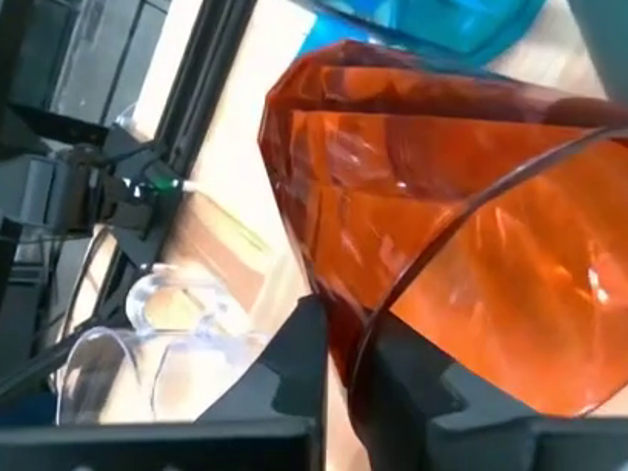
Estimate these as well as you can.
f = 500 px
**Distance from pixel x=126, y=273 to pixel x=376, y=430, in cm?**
approximately 54.9 centimetres

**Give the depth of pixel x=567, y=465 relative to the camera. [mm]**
approximately 35 millimetres

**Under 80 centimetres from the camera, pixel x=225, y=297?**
yes

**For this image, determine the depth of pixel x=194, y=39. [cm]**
approximately 53.1 centimetres

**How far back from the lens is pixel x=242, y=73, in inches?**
approximately 19.3 inches

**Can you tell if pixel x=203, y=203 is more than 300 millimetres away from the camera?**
yes

